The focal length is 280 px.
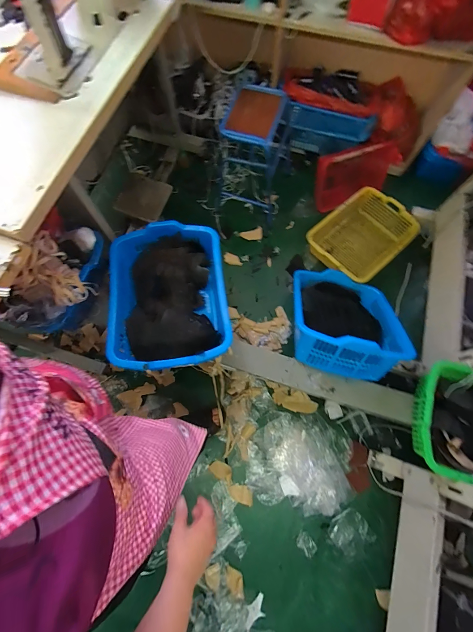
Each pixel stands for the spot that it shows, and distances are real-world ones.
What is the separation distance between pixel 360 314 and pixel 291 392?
0.43 metres

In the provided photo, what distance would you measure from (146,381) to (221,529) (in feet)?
2.12

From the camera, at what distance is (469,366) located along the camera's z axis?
2.935 feet

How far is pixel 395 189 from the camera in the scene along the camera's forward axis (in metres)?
1.52

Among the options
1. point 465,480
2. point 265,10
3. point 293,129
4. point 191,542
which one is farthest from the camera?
point 293,129

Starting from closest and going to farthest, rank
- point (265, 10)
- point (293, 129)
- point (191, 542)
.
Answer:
point (191, 542)
point (265, 10)
point (293, 129)

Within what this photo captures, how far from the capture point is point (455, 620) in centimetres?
98.1

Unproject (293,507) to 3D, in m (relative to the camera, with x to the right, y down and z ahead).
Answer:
(0.219, 0.736, 1.101)

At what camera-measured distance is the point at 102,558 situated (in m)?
0.24

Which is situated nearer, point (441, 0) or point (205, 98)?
point (441, 0)

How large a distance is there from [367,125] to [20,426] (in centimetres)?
157.4

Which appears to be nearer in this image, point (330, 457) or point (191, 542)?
point (191, 542)

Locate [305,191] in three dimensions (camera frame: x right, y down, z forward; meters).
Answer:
(0.348, -0.632, 1.409)

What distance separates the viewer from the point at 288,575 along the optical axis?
3.418 ft

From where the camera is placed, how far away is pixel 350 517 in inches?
43.53

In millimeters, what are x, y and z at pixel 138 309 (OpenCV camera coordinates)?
(-349, -26, 1000)

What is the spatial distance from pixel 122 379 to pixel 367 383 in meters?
1.00

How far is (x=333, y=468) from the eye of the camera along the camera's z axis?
1145 millimetres

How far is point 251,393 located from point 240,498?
0.39m

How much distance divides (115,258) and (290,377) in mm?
778

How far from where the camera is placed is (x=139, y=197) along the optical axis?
140.2 cm

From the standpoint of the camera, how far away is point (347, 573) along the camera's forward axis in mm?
1042

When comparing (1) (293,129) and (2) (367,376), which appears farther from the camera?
(1) (293,129)
